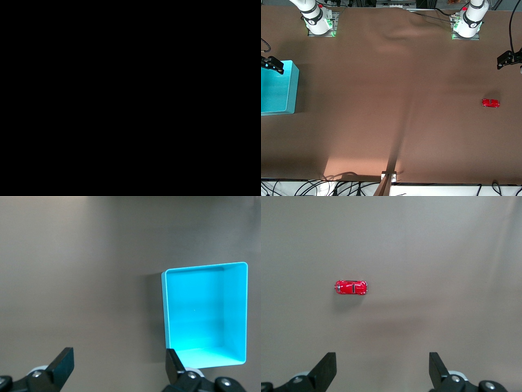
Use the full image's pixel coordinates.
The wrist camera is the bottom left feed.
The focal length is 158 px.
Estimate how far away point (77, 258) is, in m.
0.535
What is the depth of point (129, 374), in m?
0.597
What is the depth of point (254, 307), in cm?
56.6
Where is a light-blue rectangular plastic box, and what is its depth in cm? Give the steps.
Location: (240, 310)
Edge pixels: (204, 266), (210, 367)
Apparent size = sqrt((210 - 204)^2 + (367 - 266)^2) = 101 px
Real size ≈ 32.5 cm
Depth = focal length * real size / apparent size = 158 * 32.5 / 101 = 50.8 cm
